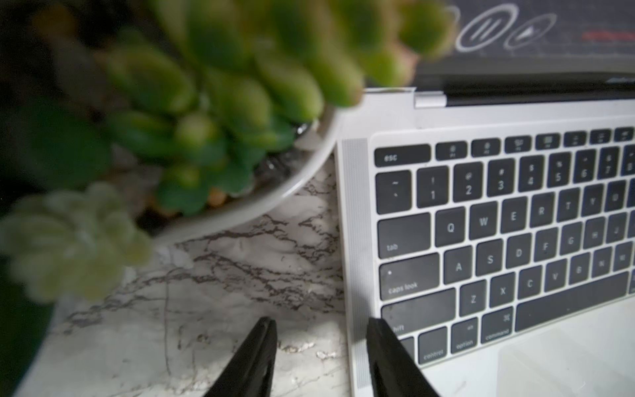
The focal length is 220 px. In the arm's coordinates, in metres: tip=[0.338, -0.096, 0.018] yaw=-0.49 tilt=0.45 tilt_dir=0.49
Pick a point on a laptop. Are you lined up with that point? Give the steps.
Laptop: at (486, 160)
Spot straight below the gripper: (316, 318)
Gap right in the picture ≈ 0.082 m
Gap up in the picture ≈ 0.067 m
Picture right, in the arm's axes = (cos(yaw), sin(yaw)) = (cos(-0.49), sin(-0.49)) = (0.882, -0.471)
Picture up, in the arm's axes = (-sin(yaw), cos(yaw)) = (0.471, 0.882)
Move = gap right * picture right + gap up * picture up = 0.082 * (0.882, -0.471) + 0.067 * (0.471, 0.882) = (0.104, 0.020) m
New position = tip + move = (0.338, -0.096) + (0.104, 0.020) = (0.442, -0.076) m
Length of the move = sqrt(0.104^2 + 0.020^2) = 0.106 m
Lined up (within 0.02 m)? 0.106 >= 0.02, so no
